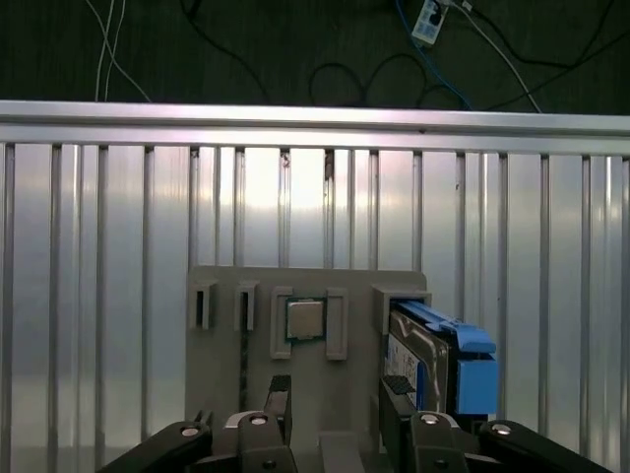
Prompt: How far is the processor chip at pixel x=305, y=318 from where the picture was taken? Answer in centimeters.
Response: 33.0 centimeters

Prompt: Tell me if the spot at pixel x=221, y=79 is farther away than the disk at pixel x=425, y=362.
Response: yes

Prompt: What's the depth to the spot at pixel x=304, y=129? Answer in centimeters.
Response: 35.5 centimeters

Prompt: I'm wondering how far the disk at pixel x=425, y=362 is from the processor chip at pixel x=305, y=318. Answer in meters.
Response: 0.129 meters

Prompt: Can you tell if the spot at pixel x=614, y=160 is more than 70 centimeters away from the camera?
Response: no

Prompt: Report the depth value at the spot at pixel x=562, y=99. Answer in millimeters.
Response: 1245 millimeters

